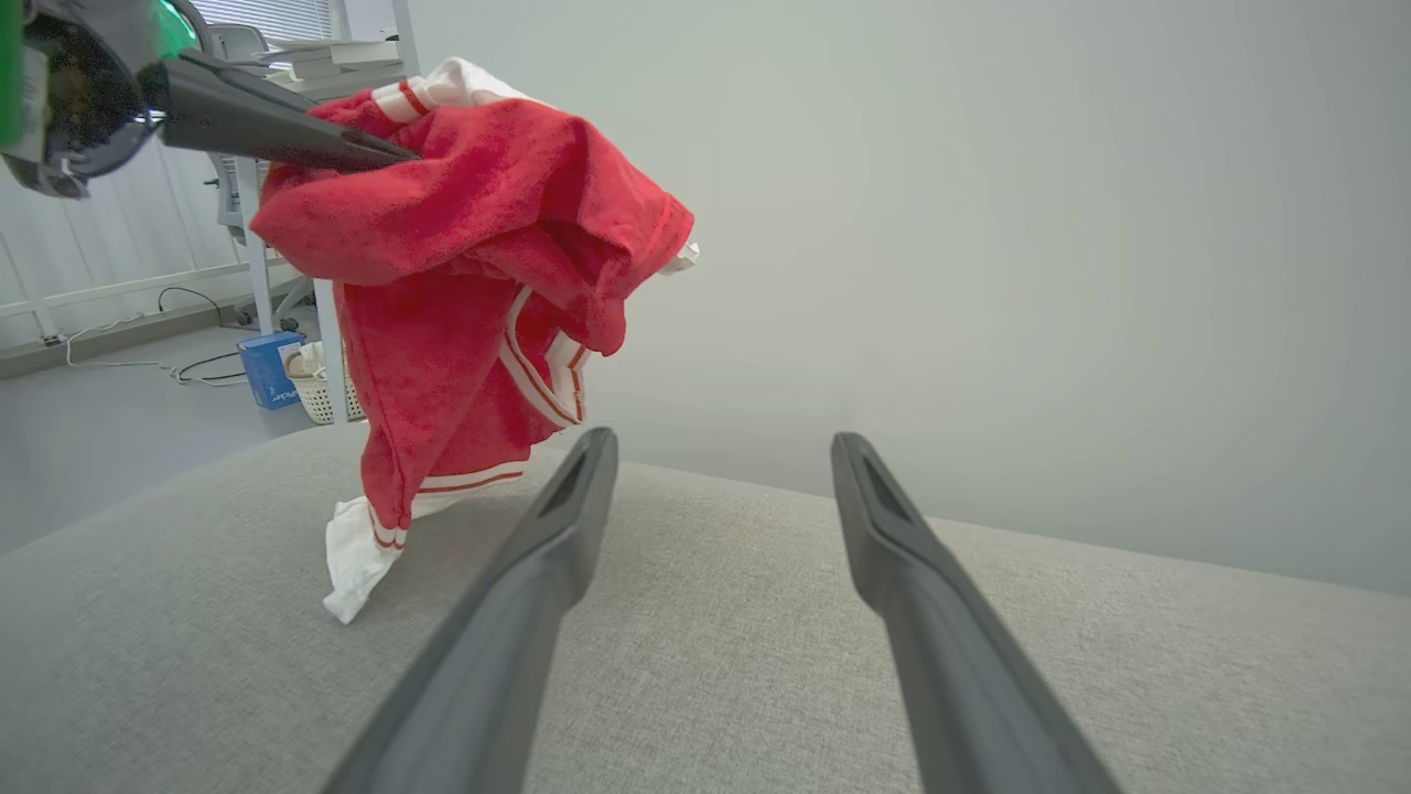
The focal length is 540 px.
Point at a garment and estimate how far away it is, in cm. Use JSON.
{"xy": [463, 298], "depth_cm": 24.1}
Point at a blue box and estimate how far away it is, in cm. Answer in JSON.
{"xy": [270, 369], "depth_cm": 152.1}
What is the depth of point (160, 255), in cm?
236.1
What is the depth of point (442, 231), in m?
0.197
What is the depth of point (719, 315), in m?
0.619
